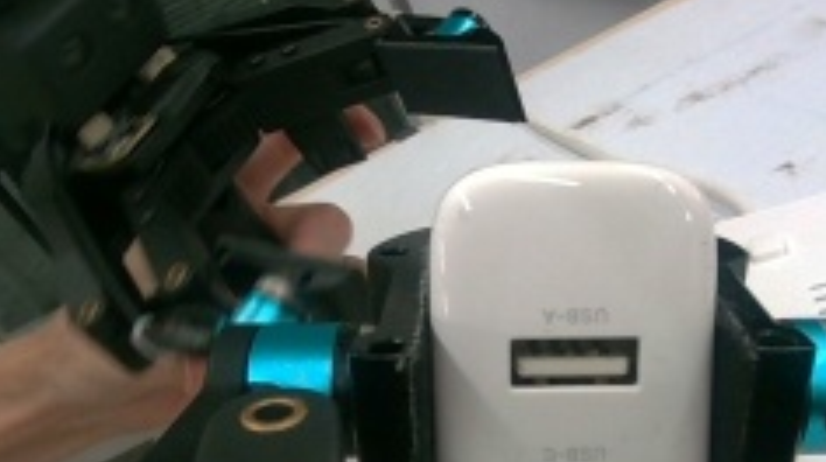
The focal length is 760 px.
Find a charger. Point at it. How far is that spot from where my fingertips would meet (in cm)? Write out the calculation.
Where the fingertips would meet: at (549, 375), depth: about 11.2 cm
Charger: at (572, 393), depth: about 9.2 cm
Forward = object depth - fingertip depth = 9.2 - 11.2 = -2.0 cm
Right of the fingertips: about 0.1 cm
Down from the fingertips: about 0.1 cm
Straight-line distance = sqrt(forward^2 + right^2 + down^2) = sqrt((-2.0)^2 + 0.1^2 + 0.1^2) = 2.0 cm
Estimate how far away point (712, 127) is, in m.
0.416
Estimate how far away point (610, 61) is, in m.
0.565
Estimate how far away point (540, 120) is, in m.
0.519
